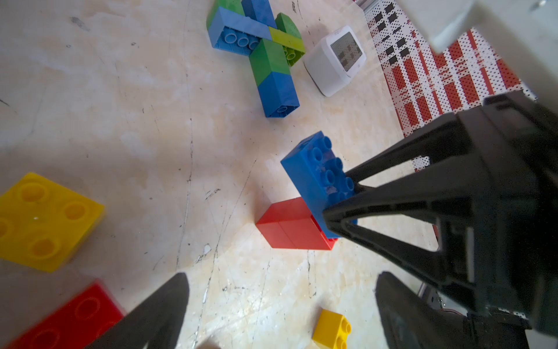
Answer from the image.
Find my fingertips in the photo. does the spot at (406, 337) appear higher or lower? lower
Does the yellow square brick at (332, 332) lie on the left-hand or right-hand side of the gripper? right
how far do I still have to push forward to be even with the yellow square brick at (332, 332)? 4.9 cm
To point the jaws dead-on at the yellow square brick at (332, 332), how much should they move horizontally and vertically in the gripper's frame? right by 5.2 cm, then down by 14.2 cm
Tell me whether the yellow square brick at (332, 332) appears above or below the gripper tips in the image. below
